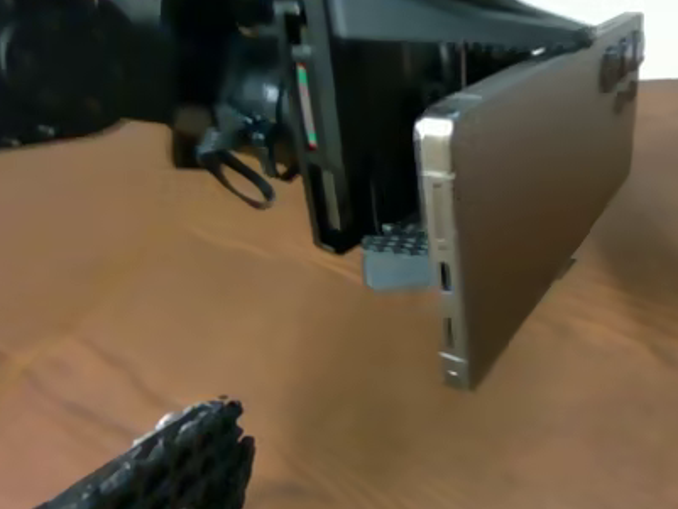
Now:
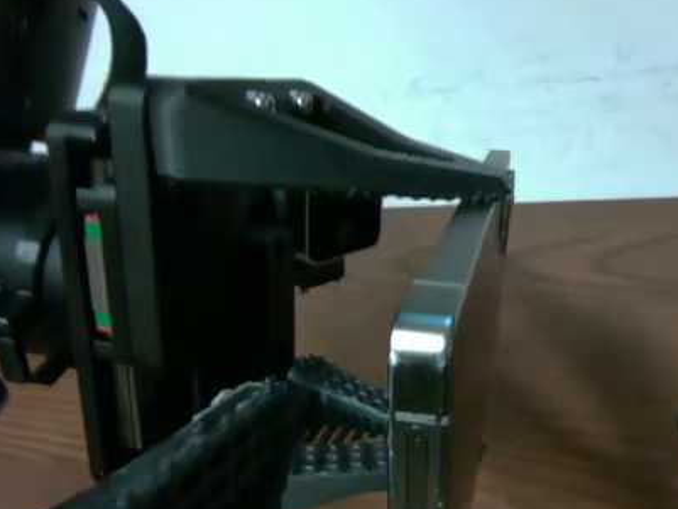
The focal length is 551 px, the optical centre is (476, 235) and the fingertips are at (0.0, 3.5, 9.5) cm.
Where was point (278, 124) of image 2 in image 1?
out of view
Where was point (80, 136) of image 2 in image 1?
[291, 9]
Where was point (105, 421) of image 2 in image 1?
[319, 210]
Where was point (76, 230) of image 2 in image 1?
[293, 76]
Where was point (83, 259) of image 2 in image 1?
[298, 95]
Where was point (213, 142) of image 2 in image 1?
[364, 10]
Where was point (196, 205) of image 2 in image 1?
[362, 52]
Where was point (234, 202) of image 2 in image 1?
[400, 58]
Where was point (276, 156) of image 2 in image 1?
[403, 14]
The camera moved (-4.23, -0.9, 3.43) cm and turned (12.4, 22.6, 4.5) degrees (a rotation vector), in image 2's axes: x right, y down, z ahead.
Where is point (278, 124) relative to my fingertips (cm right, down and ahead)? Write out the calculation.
Match in image 1: out of view, so can't triangulate
Depth by eye ≈ 11.4 cm
Right of the camera = (x − centre x) × depth ÷ focal length = (278 − 476) × 11.4 ÷ 551 = -4.1 cm
Down from the camera = (y − centre y) × depth ÷ focal length = (124 − 235) × 11.4 ÷ 551 = -2.3 cm
From the fingertips = (right, down, depth) − fingertips = (-4.1, -2.3, 11.4) − (0.0, 3.5, 9.5) = (-4.1, -5.8, 1.9) cm
If I closed now, would that point be between the fingertips? no
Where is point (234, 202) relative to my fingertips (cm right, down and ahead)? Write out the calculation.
Match in image 1: (400, 58)
Lens distortion: small
Corrected for the turn = (400, 58) rotated by (-12.4, -22.6, -4.5) degrees = (150, 184)
Disparity in x = 150 − 234 = -84 px
Pixels from centre = 150 − 476 = -326 px
Depth = (focal length × move right − pixels from centre × move ahead) ÷ disparity = (551 × (-4.23) − (-326) × 3.43) ÷ (-84) = (-2330.73 − (-1118.18)) ÷ (-84) = -1212.55 ÷ (-84) = 14.4 cm
Right of the camera = (x − centre x) × depth ÷ focal length = (234 − 476) × 14.4 ÷ 551 = -6.3 cm
Down from the camera = (y − centre y) × depth ÷ focal length = (202 − 235) × 14.4 ÷ 551 = -0.9 cm
From the fingertips = (right, down, depth) − fingertips = (-6.3, -0.9, 14.4) − (0.0, 3.5, 9.5) = (-6.3, -4.4, 4.9) cm
If I closed now, would that point be between the fingertips? no
